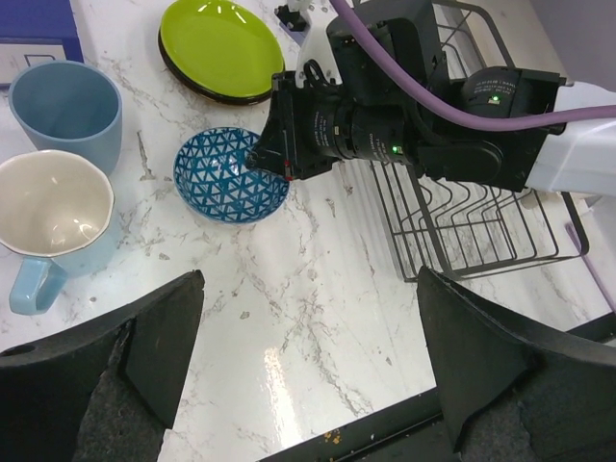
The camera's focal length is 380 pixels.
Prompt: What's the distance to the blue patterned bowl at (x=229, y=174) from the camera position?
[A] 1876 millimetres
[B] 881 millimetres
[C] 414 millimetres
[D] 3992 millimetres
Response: [C]

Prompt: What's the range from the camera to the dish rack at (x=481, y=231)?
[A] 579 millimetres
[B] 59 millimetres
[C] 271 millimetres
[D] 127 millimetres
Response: [A]

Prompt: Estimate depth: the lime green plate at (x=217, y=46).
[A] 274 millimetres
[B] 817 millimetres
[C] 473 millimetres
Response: [C]

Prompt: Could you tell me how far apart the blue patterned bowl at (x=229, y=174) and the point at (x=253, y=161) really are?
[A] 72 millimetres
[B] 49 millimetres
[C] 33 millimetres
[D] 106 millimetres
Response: [C]

